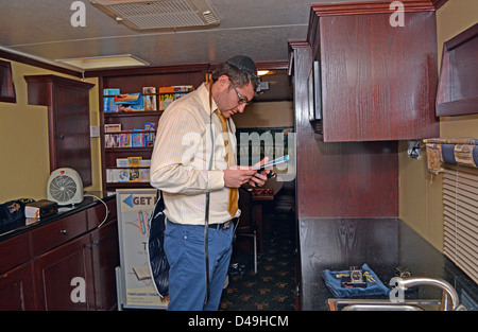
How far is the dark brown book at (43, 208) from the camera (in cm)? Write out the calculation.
Opposite edges: (24, 214), (58, 205)
Real size ≈ 24.0 cm
Size in pixels = √((58 − 24)² + (214 − 205)²) = 35 px
Focal length ≈ 380 px
Depth = focal length × real size ÷ size in pixels = 380 × 24.0 ÷ 35 = 260.6 cm
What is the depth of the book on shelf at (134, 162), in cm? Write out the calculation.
Opposite edges: (127, 159), (142, 159)
Real size ≈ 18.4 cm
Size in pixels = 142 − 127 = 15 px
Depth = focal length × real size ÷ size in pixels = 380 × 18.4 ÷ 15 = 466.1 cm
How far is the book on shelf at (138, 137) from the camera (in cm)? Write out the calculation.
Opposite edges: (137, 129), (137, 147)
Real size ≈ 22.4 cm
Size in pixels = 147 − 129 = 18 px
Depth = focal length × real size ÷ size in pixels = 380 × 22.4 ÷ 18 = 472.9 cm
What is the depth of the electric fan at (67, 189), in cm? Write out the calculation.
Opposite edges: (64, 167), (64, 205)
Real size ≈ 31.5 cm
Size in pixels = 205 − 167 = 38 px
Depth = focal length × real size ÷ size in pixels = 380 × 31.5 ÷ 38 = 315.0 cm
